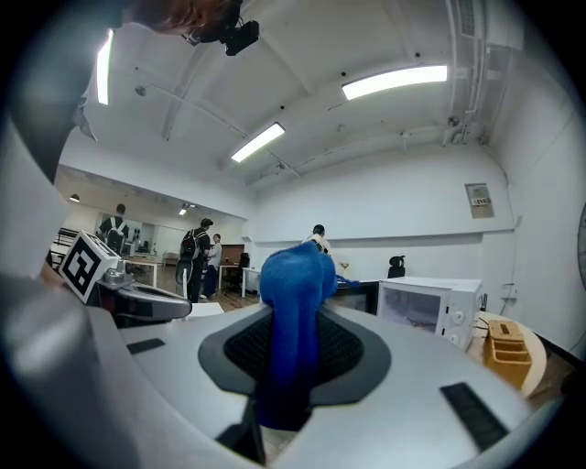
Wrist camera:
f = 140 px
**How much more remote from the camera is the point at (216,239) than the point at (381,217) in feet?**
4.1

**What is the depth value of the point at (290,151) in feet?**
8.7

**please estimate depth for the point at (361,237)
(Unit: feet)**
7.1

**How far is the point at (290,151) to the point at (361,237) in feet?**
7.3

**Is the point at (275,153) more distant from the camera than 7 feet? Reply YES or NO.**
YES

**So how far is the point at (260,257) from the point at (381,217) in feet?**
10.1

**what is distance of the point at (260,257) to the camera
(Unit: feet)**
12.3

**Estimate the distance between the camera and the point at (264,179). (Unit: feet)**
11.6

